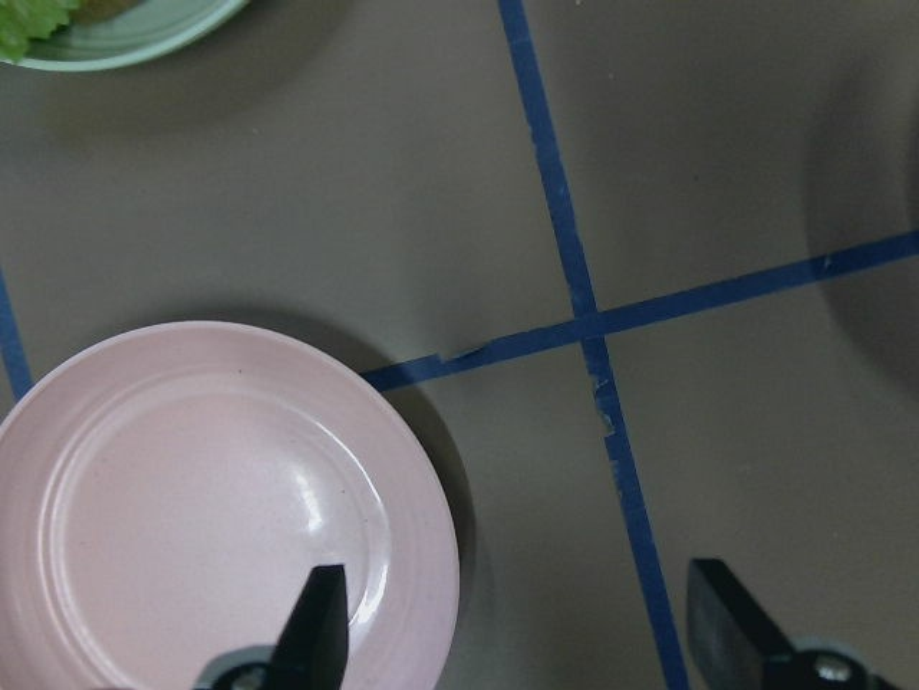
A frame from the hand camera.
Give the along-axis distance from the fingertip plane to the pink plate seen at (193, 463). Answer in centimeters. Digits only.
11.7
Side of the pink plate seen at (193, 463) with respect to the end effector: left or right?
left
